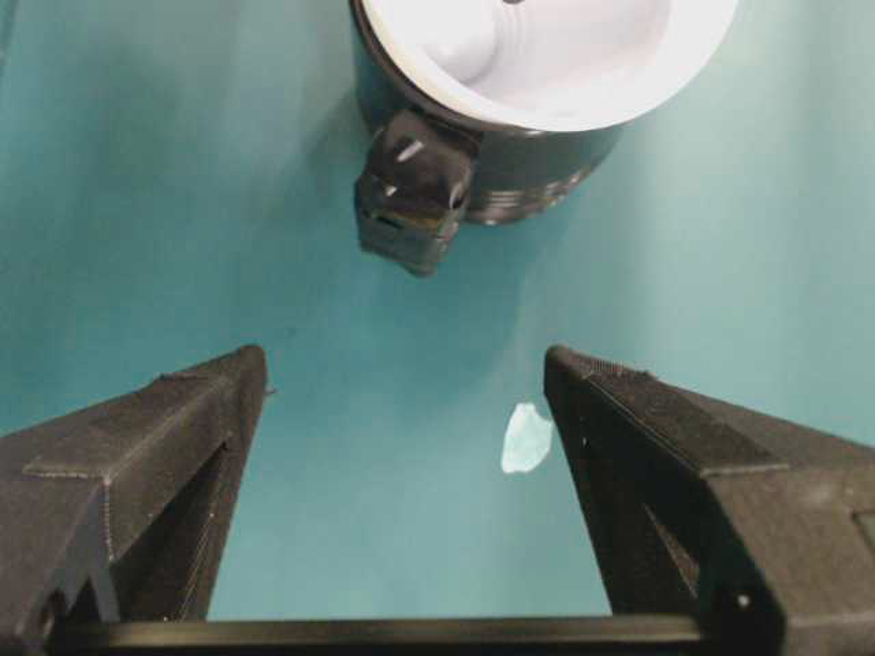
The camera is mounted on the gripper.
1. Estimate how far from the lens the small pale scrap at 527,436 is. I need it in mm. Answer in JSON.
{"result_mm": 232}
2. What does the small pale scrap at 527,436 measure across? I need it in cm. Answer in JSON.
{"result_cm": 1.2}
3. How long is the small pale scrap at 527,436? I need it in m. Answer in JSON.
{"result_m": 0.018}
